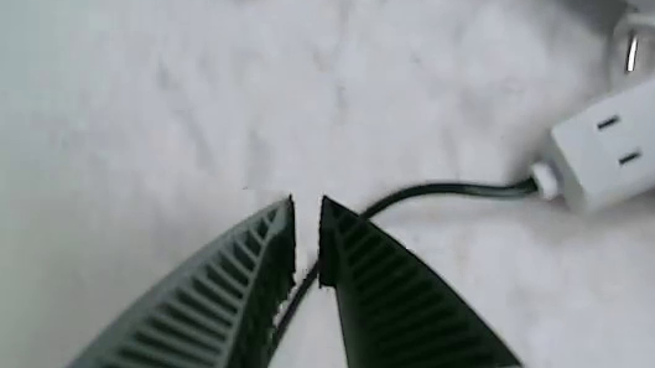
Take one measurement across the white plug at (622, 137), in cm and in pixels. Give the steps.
Physical span ≈ 3.0 cm
Opposite edges: (604, 98), (648, 190)
Apparent span = sqrt((648 - 604)^2 + (190 - 98)^2) = 102 px
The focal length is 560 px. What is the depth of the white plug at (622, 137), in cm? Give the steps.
Depth = focal length * physical span / apparent span = 560 * 3.0 / 102 = 16.5 cm
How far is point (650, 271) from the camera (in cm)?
17.1
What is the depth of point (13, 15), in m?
0.25
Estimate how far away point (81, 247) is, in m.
0.21
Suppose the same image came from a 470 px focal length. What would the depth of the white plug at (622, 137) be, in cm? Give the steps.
Depth = focal length * physical span / apparent span = 470 * 3.0 / 102 = 13.8 cm
